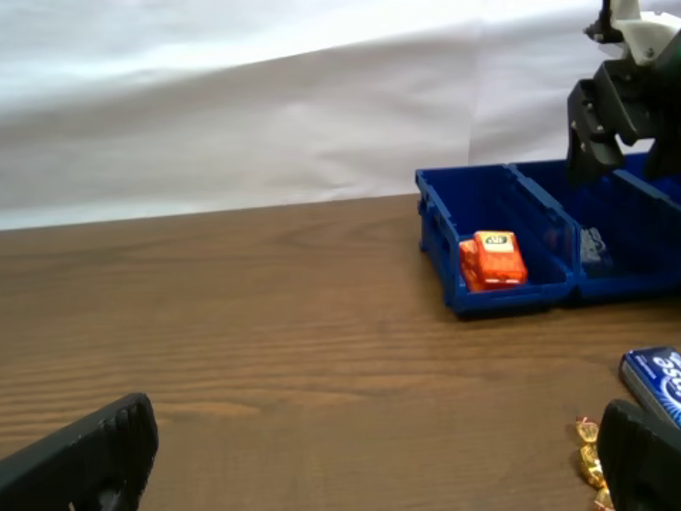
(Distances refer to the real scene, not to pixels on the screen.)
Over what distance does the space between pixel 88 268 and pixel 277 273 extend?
0.213 metres

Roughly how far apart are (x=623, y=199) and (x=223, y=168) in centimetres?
45.9

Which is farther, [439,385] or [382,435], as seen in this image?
[439,385]

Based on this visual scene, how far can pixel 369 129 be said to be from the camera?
0.575m

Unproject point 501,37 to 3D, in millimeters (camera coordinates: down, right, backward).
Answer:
(-254, 188, -523)

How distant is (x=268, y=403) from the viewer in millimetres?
329

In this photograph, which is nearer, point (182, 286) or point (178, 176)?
point (182, 286)

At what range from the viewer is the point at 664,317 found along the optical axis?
1.212 feet

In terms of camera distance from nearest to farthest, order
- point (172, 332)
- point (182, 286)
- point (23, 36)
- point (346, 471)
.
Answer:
point (346, 471), point (172, 332), point (182, 286), point (23, 36)

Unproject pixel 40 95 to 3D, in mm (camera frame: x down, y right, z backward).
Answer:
(-185, -346, -550)

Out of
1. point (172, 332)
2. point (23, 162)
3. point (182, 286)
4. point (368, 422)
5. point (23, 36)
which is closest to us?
point (368, 422)

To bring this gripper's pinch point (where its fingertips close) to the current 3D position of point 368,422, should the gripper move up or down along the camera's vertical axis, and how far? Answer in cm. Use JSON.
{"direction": "down", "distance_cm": 7.6}

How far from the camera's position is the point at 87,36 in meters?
0.523

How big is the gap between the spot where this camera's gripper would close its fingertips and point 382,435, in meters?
0.218

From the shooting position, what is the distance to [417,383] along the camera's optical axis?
1.090ft

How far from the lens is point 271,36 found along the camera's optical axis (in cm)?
52.3

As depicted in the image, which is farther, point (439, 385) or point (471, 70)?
point (471, 70)

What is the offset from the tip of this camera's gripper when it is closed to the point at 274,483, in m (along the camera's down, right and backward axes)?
(0.100, -0.045, -0.179)

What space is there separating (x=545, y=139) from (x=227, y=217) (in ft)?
1.408

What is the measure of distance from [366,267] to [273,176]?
20.8 centimetres

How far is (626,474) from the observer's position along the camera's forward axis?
78 mm

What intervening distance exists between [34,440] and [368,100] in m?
0.460

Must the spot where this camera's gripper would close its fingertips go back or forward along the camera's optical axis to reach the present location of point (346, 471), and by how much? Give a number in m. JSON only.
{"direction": "forward", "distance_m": 0.181}

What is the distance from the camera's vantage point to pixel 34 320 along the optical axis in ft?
1.446

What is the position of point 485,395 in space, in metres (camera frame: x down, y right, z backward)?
(0.098, 0.103, -0.317)

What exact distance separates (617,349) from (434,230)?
17.9 cm

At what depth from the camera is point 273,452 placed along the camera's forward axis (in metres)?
0.295
